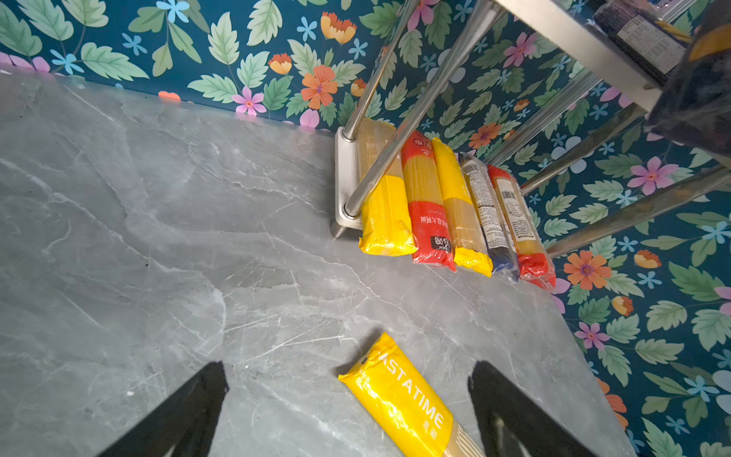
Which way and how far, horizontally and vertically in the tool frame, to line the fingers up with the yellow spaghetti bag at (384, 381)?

Right by 4.0 centimeters and down by 22.6 centimeters

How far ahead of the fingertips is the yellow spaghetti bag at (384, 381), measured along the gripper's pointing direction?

15.0 centimeters

